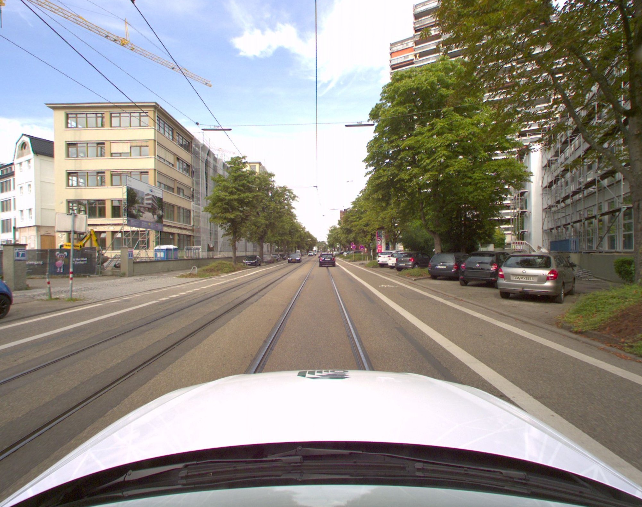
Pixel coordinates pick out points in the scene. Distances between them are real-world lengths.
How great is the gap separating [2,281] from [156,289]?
6796mm

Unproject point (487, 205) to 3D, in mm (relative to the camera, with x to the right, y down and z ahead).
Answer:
(10643, -3056, 19940)

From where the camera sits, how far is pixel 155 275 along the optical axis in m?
22.3

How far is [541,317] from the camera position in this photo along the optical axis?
7008 millimetres

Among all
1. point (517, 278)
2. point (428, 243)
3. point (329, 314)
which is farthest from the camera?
point (428, 243)

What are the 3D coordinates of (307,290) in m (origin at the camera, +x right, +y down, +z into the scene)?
(-0.54, 1.45, 12.34)

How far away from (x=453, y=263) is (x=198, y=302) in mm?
12034

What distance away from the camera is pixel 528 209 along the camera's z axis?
103 ft

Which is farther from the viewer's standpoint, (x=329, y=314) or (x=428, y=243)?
(x=428, y=243)

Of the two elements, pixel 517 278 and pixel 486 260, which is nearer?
pixel 517 278

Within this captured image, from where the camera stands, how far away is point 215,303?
31.0ft

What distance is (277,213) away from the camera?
4378 cm

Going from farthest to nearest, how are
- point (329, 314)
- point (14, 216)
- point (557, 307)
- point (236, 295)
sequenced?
point (14, 216) → point (236, 295) → point (557, 307) → point (329, 314)

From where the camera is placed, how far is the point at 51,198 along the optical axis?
49456 mm

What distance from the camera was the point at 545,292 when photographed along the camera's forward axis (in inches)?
346

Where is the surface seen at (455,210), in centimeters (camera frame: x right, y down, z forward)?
(1049, -333, 2429)

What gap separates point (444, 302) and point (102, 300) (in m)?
11.6

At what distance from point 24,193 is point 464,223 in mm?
63853

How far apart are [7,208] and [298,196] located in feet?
202

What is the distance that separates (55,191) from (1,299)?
43.2 m

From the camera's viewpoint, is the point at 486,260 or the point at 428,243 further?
the point at 428,243

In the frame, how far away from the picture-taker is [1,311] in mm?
7850

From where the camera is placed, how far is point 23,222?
1943 inches
